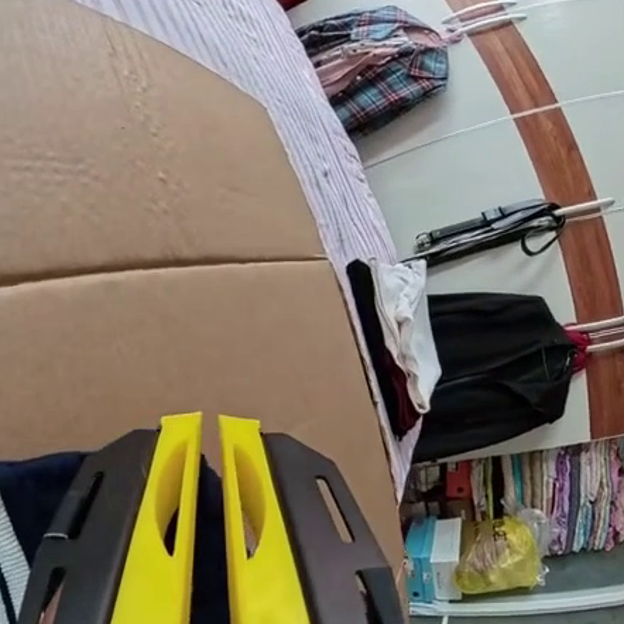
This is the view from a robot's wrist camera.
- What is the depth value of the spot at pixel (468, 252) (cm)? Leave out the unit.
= 228
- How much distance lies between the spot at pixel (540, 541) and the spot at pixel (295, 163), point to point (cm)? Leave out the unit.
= 272
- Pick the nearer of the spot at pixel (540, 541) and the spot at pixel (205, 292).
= spot at pixel (205, 292)
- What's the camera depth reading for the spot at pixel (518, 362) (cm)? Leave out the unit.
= 208
